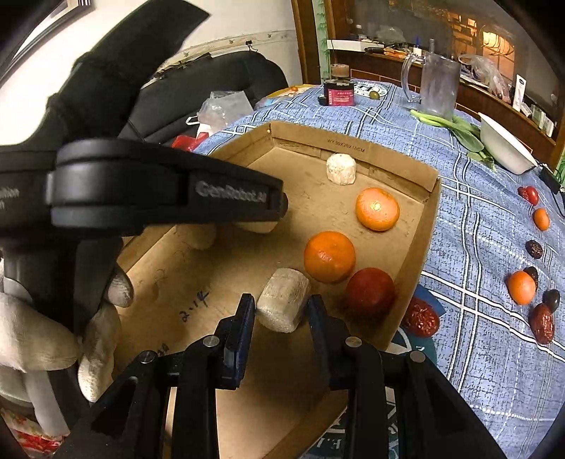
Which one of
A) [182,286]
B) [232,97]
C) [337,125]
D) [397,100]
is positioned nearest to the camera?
[182,286]

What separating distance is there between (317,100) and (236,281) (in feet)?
1.22

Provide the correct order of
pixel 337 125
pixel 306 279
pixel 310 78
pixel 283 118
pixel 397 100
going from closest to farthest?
pixel 306 279, pixel 337 125, pixel 283 118, pixel 397 100, pixel 310 78

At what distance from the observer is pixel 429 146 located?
232 mm

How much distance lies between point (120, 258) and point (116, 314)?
0.12 metres

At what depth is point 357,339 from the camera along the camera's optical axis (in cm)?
7.9

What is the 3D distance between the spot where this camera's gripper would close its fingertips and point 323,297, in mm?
29

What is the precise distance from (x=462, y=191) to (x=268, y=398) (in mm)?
273

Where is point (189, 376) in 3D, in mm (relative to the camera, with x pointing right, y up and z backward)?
(-29, -43, -56)

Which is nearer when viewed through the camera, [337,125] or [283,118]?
[337,125]

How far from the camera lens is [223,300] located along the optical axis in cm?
14.4

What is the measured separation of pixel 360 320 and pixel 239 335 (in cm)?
7.9

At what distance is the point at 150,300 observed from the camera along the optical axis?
0.493 feet

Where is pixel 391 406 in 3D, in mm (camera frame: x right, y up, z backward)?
(66, -96, -88)

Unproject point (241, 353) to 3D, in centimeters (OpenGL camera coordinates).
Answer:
(-1.4, -4.2, -7.5)

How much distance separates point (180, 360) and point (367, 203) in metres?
0.15

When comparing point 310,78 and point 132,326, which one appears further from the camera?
point 310,78

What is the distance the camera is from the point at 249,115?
1.040 ft

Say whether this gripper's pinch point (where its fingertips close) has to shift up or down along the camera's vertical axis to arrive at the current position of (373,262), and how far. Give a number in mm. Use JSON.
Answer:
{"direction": "up", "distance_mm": 22}

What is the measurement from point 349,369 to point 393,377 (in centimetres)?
1.9

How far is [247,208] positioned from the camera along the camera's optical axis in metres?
0.07

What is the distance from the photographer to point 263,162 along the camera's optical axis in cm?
24.3

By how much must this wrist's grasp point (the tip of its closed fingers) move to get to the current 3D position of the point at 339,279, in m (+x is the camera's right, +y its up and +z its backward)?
(0.036, 0.014, 0.000)

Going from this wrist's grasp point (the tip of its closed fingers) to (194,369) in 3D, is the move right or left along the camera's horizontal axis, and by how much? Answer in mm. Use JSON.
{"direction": "left", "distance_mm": 30}

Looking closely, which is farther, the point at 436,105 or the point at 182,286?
the point at 436,105

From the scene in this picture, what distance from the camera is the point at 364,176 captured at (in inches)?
8.03

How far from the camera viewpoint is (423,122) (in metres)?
0.29
